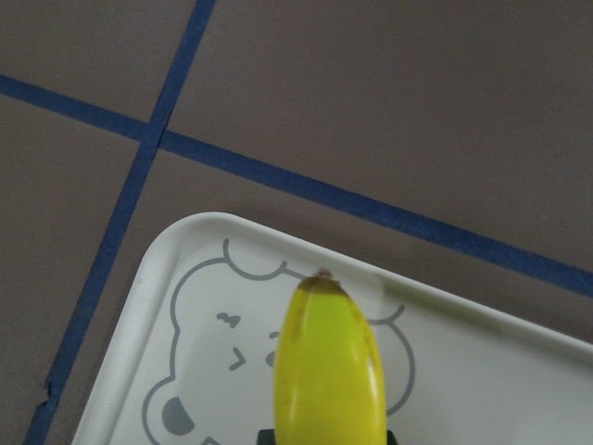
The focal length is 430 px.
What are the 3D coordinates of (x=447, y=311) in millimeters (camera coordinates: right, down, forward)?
(63, 36, 180)

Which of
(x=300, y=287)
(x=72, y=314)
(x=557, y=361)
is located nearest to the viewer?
(x=300, y=287)

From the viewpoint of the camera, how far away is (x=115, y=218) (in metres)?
0.211

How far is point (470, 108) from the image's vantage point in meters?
0.192

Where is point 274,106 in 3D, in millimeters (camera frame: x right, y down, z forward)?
(-11, -57, 206)

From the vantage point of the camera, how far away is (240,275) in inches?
7.73

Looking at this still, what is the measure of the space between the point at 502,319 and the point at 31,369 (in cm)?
21.7

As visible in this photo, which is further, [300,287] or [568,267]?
[568,267]

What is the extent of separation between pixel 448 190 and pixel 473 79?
5.2 cm

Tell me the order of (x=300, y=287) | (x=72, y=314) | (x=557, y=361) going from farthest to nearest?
(x=72, y=314) → (x=557, y=361) → (x=300, y=287)

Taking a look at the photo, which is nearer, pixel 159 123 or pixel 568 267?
pixel 568 267

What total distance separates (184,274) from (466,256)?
4.96 inches

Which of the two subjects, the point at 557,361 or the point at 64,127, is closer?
the point at 557,361

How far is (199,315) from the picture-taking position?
19.7 cm

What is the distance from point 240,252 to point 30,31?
0.170m

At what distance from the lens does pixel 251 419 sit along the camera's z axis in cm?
18.8

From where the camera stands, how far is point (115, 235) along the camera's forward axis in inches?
8.28

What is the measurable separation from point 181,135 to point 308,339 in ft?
0.422

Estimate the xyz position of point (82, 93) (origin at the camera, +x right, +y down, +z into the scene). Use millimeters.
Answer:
(-111, -68, 222)

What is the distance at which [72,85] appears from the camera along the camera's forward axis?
224 mm

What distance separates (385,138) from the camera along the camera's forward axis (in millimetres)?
196

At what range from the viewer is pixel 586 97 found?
185mm

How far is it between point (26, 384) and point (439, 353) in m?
0.194
